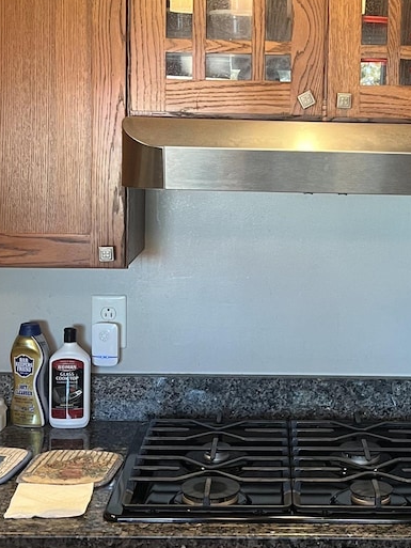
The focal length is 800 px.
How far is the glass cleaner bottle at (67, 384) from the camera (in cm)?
193.9
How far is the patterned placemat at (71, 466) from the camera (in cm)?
170.4
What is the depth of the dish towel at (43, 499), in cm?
155.2
